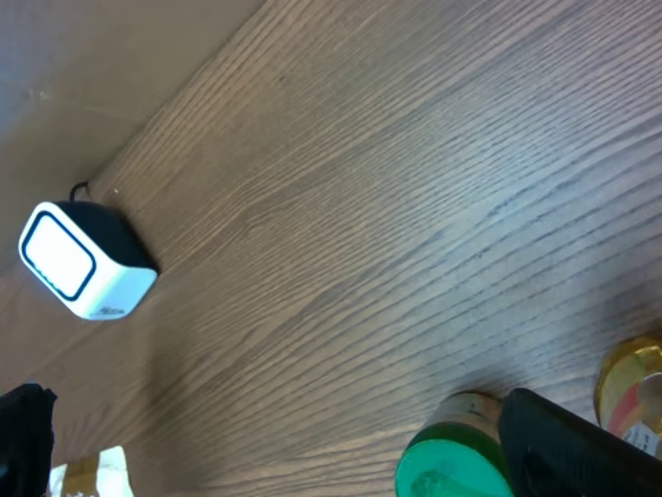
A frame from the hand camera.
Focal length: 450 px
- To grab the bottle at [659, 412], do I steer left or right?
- Right.
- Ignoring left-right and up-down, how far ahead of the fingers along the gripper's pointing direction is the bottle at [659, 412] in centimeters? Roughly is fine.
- Approximately 8cm.
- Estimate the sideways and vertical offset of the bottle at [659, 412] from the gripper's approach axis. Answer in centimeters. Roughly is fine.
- Right 17cm; down 8cm.
